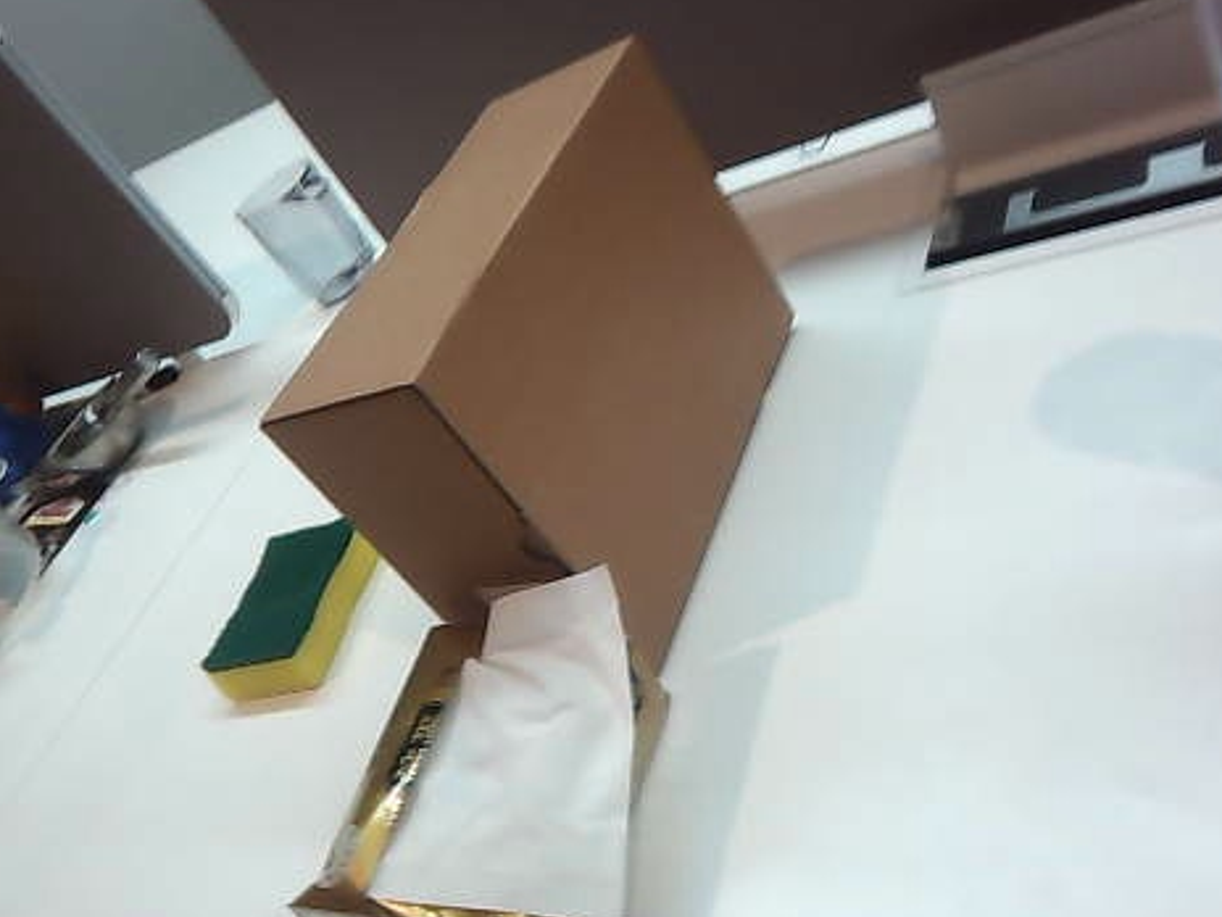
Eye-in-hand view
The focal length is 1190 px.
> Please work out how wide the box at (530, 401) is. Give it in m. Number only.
0.187
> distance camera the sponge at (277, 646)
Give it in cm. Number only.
63.4
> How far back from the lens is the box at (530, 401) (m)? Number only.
0.457
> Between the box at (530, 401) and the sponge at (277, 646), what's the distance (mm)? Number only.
249
